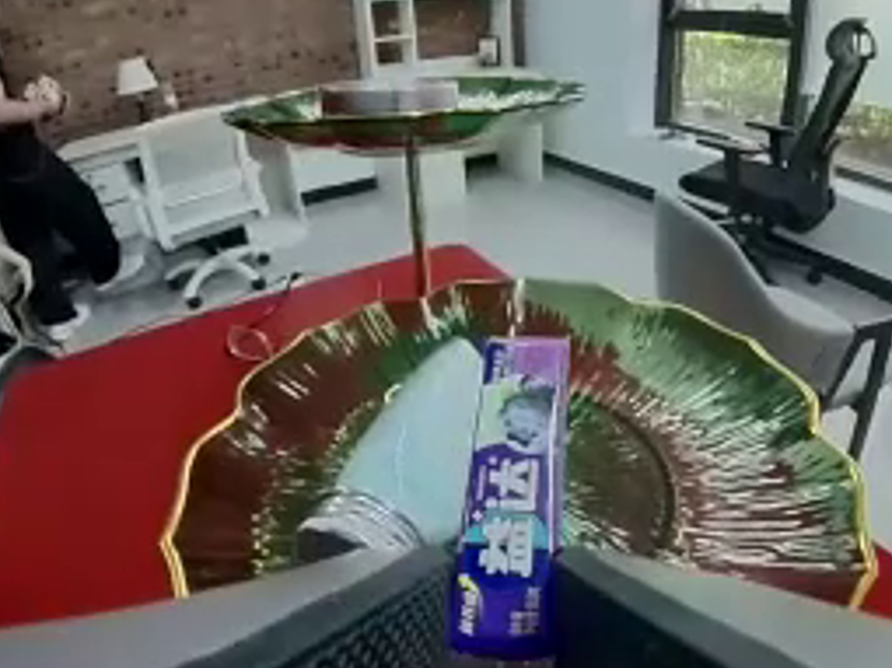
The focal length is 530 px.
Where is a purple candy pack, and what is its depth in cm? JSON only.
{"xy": [501, 578], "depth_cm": 10.1}
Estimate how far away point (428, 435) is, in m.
0.146
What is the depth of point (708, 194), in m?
2.132
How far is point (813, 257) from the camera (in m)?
2.366
